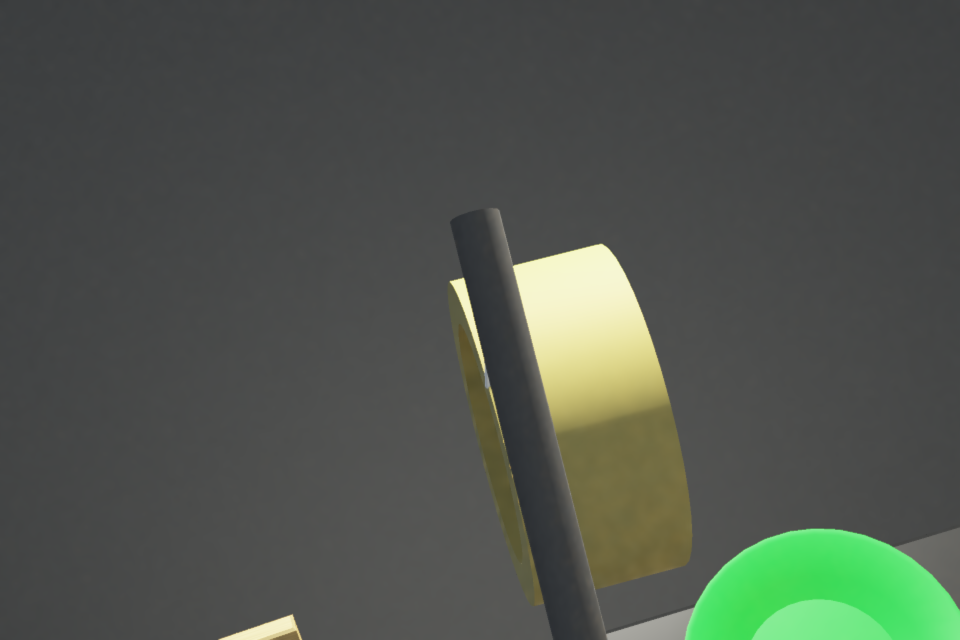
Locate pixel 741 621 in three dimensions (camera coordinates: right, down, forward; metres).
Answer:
(0.130, 0.150, 0.802)

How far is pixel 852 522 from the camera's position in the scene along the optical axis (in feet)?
4.767

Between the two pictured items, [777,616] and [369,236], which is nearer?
[777,616]

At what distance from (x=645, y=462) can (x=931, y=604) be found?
40.0cm

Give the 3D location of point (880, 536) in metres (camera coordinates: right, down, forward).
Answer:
(0.360, 0.195, 1.447)

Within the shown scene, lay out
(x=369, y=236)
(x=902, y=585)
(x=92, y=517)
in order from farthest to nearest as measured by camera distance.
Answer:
(x=369, y=236) → (x=92, y=517) → (x=902, y=585)

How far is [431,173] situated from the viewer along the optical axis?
1603mm

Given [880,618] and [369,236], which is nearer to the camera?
[880,618]

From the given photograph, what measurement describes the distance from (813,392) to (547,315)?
1.085m

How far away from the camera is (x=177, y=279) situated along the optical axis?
1561mm

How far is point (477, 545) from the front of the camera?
1.450m

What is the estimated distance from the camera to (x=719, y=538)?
1449mm

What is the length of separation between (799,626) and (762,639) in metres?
0.020

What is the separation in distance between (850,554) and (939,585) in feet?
0.148

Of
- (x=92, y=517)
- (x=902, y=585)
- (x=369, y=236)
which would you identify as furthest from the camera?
(x=369, y=236)

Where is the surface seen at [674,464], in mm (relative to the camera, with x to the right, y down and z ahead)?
(55, 41, 452)

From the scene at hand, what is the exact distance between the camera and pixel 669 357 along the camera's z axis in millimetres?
1520

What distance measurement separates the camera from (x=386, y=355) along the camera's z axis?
1526 mm

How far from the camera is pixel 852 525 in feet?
4.763

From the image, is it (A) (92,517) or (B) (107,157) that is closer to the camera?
(A) (92,517)

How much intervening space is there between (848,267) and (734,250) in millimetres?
110

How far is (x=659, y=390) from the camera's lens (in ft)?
1.477

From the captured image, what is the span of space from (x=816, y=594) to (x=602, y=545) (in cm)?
38.2
